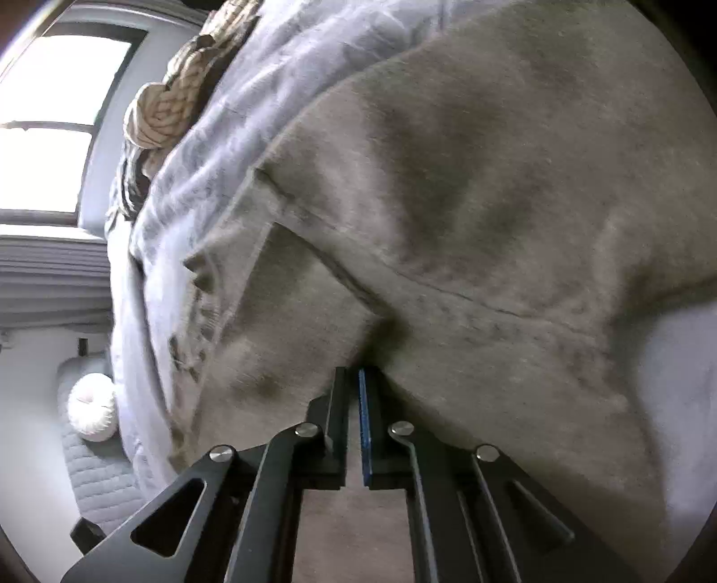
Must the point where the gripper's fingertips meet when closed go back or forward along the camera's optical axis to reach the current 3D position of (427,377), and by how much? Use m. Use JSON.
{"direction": "back", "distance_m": 0.031}

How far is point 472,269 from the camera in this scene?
3.49 inches

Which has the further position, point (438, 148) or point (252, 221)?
point (252, 221)

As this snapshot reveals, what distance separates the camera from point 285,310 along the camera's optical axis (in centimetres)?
14.9

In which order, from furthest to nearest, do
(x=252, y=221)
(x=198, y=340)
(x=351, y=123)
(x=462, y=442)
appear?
(x=198, y=340) > (x=252, y=221) > (x=351, y=123) > (x=462, y=442)

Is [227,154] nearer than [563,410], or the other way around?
[563,410]

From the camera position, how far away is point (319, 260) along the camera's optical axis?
13.2cm

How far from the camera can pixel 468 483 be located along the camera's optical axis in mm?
60

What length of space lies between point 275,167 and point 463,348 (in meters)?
0.142

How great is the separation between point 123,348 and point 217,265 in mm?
596

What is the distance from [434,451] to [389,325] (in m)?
0.055

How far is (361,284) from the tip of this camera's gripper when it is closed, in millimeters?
47

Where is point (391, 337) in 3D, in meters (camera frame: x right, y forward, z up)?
(0.016, 0.109, -0.013)

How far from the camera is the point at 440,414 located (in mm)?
94

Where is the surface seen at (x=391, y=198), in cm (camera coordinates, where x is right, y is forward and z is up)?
(1.7, 10.6, 4.4)

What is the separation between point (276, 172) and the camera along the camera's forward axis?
14.9 centimetres

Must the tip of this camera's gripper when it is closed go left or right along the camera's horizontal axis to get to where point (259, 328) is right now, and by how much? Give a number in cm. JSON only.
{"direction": "left", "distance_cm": 5.8}

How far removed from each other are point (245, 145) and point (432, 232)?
0.508 feet

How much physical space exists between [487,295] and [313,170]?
0.105 metres

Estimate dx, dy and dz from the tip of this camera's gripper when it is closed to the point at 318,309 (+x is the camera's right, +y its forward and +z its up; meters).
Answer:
(-0.017, 0.004, 0.035)

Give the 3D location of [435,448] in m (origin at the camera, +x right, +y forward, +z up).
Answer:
(0.023, 0.066, -0.039)

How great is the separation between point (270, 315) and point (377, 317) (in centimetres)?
7.2

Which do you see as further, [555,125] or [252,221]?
[252,221]

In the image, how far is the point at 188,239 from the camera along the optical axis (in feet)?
0.759

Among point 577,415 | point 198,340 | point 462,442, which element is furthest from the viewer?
point 198,340

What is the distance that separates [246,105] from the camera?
16.1cm

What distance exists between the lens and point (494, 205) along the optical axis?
8.2 centimetres
